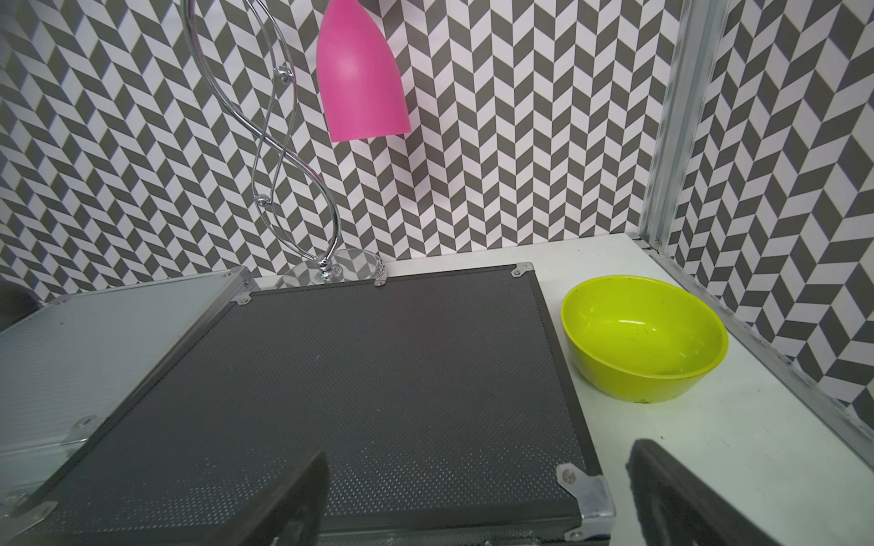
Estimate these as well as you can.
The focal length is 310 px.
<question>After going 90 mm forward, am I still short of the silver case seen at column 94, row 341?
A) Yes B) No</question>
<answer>A</answer>
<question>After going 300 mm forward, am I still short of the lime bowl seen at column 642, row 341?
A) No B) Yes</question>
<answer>A</answer>
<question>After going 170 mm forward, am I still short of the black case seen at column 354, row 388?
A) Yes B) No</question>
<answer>B</answer>
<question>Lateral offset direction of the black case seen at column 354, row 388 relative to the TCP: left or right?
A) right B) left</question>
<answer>B</answer>
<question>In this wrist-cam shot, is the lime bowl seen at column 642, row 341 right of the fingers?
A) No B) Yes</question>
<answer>B</answer>
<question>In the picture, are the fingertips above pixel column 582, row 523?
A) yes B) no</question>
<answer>A</answer>
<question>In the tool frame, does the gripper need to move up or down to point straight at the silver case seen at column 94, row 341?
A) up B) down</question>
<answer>B</answer>
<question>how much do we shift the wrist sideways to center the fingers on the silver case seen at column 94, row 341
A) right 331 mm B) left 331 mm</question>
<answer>B</answer>
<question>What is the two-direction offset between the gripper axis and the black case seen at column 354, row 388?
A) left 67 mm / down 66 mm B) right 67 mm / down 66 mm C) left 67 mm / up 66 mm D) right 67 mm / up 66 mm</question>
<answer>A</answer>
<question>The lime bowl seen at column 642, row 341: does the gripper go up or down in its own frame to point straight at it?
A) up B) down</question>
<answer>B</answer>
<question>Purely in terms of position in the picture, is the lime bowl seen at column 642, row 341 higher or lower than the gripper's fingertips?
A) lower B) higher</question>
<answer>B</answer>
